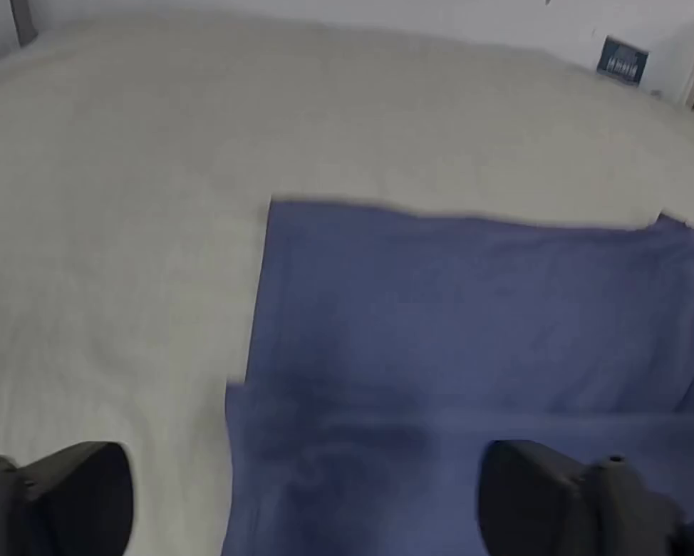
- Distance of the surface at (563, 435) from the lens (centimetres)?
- Its depth is about 25.0 cm.
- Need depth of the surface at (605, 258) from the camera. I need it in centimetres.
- Its depth is about 37.8 cm.
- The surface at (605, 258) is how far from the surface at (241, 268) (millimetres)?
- Straight line: 366 mm.
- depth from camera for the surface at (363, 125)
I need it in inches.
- It's roughly 19.0 in from the lens.
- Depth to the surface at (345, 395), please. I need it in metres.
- It's roughly 0.256 m from the lens.
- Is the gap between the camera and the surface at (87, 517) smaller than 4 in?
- yes
